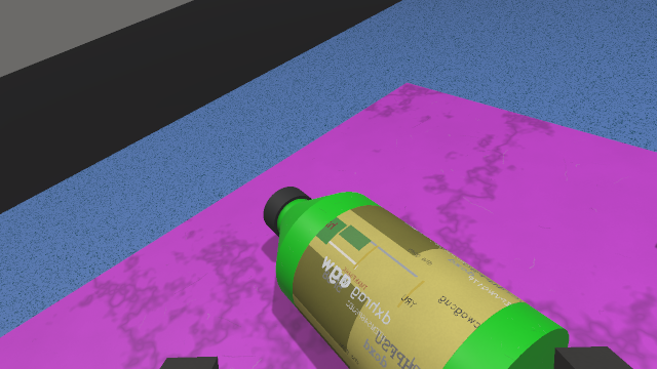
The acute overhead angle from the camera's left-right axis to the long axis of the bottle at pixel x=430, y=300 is 54 deg.
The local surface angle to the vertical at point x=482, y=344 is 83 deg.
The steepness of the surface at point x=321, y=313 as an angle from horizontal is 67 deg.
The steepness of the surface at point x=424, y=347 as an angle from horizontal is 32 deg.
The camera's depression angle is 37 deg.
